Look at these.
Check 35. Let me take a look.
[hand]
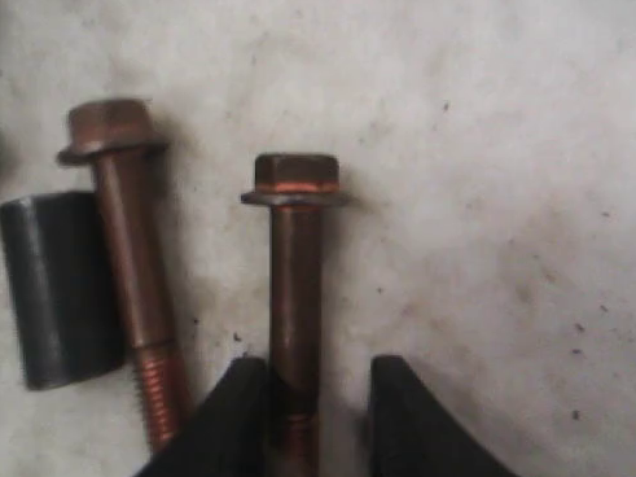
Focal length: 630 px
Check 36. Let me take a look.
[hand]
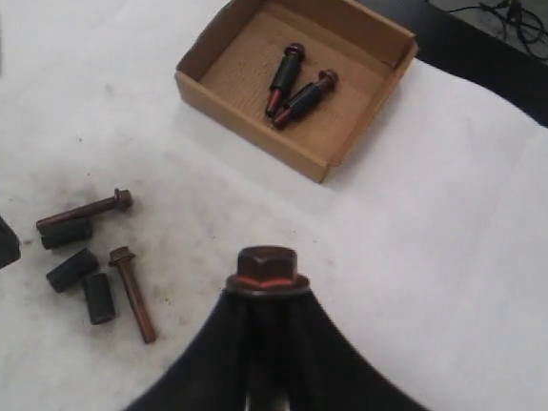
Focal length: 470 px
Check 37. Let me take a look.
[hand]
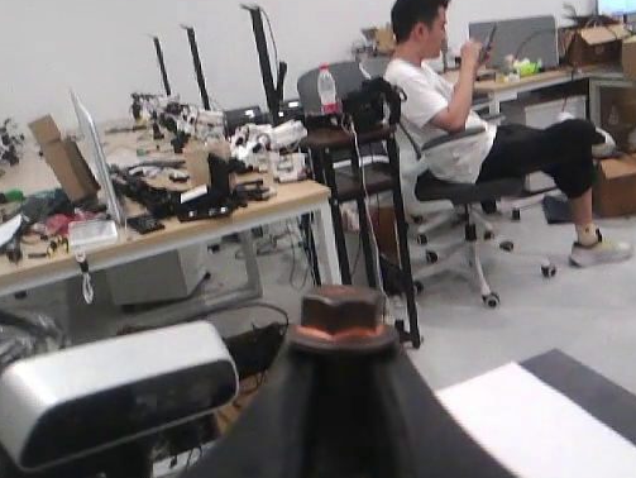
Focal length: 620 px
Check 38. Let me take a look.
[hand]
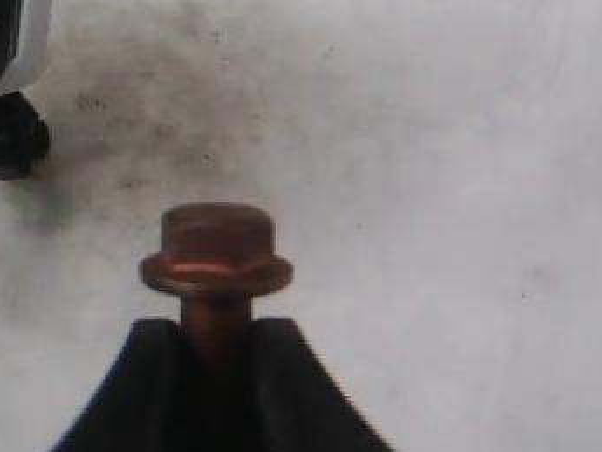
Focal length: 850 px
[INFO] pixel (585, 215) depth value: 338 millimetres.
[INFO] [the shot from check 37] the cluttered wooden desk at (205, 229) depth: 1763 millimetres.
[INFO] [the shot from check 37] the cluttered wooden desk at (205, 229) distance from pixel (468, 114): 1173 millimetres.
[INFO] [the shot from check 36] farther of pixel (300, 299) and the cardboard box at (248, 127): The cardboard box at (248, 127).
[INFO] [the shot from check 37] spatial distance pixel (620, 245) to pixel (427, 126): 1124 millimetres.
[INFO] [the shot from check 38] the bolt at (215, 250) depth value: 106 millimetres.
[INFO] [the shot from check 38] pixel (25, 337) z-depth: 371 millimetres.
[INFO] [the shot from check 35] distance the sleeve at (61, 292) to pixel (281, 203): 43 millimetres.
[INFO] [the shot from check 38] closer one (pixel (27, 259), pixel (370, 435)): Pixel (370, 435).
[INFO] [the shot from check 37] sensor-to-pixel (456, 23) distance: 4858 millimetres.
